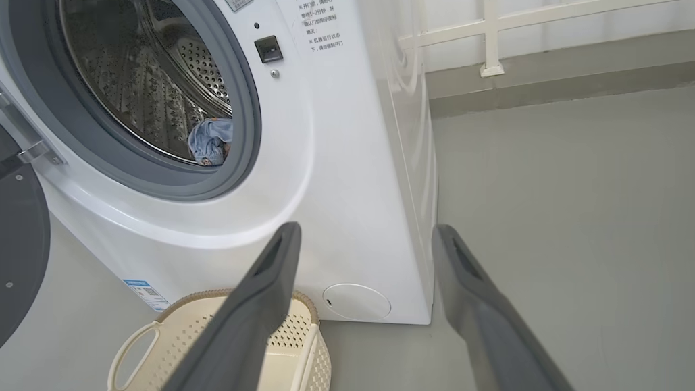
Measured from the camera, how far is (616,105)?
0.827 metres

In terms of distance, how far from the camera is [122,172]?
1.480ft

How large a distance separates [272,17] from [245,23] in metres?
0.027

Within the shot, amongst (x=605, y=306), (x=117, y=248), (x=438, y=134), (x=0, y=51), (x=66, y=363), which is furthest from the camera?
(x=438, y=134)

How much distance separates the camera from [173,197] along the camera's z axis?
46.0 cm

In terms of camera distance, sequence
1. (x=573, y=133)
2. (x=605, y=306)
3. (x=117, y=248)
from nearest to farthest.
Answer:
(x=605, y=306) < (x=117, y=248) < (x=573, y=133)

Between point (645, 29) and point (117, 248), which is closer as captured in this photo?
point (117, 248)

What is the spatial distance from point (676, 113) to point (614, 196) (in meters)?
0.373

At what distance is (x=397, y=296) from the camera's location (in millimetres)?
463

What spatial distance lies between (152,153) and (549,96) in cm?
93.6

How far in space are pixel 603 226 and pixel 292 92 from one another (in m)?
0.573

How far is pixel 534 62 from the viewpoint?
2.972 ft

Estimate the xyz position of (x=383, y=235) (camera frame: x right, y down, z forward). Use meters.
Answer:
(0.043, 0.047, 0.391)

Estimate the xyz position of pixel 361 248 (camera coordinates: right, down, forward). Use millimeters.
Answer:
(18, 65, 413)

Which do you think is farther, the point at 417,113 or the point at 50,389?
the point at 50,389

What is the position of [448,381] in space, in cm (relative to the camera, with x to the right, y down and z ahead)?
(13.3, 24.5, 44.0)

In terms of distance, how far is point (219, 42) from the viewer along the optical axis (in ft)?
0.964

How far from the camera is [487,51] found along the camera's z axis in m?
0.881

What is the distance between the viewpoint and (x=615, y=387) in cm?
37.6

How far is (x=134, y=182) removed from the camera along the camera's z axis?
1.502 ft

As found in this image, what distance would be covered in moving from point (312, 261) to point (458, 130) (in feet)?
2.203

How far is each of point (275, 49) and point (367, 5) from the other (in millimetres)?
91

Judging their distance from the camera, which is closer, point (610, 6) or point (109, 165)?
point (109, 165)
